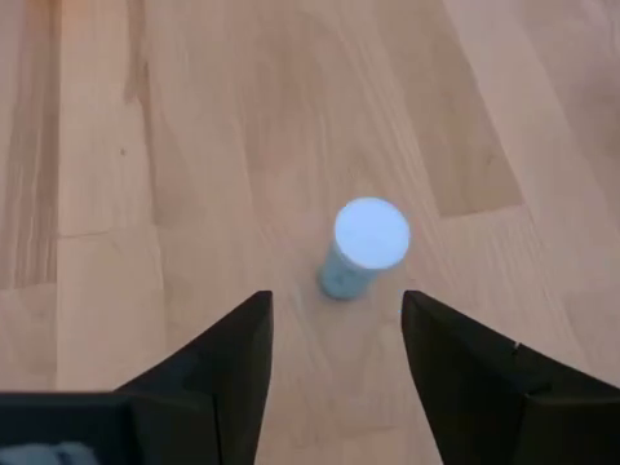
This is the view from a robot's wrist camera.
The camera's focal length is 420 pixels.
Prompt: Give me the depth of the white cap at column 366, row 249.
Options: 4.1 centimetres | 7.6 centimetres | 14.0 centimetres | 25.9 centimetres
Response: 14.0 centimetres

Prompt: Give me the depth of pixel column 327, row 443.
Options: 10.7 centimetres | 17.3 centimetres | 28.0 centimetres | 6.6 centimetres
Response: 17.3 centimetres

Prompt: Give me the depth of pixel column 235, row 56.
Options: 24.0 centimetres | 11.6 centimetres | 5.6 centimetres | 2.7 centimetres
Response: 24.0 centimetres

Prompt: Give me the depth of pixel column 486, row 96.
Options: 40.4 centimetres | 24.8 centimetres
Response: 24.8 centimetres

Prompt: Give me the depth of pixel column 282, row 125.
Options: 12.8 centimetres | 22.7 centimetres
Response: 22.7 centimetres

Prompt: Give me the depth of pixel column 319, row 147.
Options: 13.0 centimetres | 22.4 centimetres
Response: 22.4 centimetres

